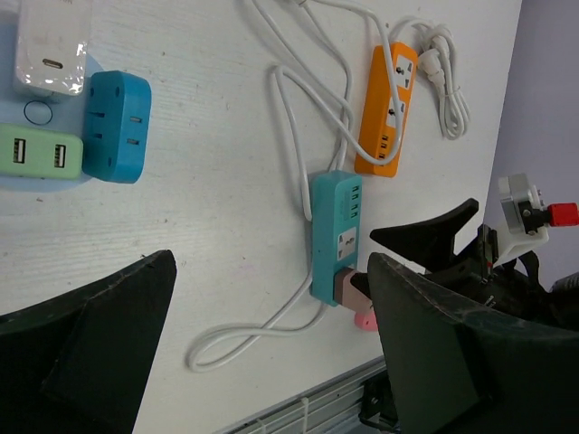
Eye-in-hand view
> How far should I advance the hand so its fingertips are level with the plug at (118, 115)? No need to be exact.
0.09 metres.
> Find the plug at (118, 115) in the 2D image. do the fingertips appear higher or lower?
Lower.
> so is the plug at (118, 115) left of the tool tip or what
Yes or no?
Yes.
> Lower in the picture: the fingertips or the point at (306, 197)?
The fingertips.
